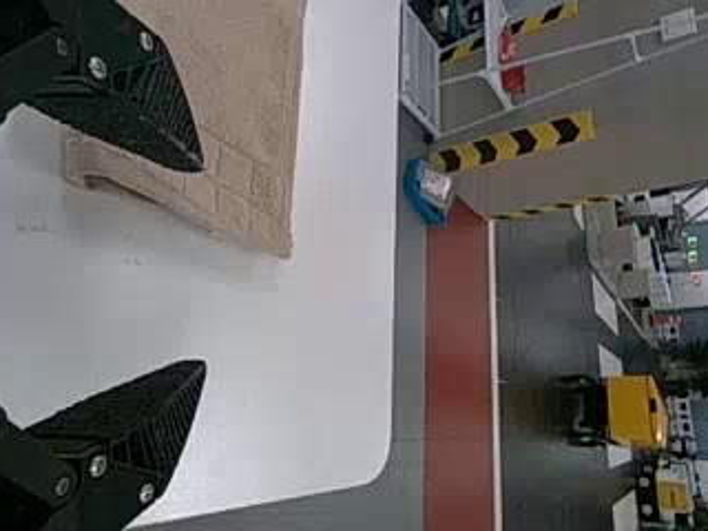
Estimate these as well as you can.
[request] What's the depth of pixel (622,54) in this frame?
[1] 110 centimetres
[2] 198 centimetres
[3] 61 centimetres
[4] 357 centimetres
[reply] [2]
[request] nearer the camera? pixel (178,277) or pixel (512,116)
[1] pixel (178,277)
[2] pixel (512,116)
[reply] [1]
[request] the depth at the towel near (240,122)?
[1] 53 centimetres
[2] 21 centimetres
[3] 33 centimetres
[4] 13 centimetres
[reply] [3]
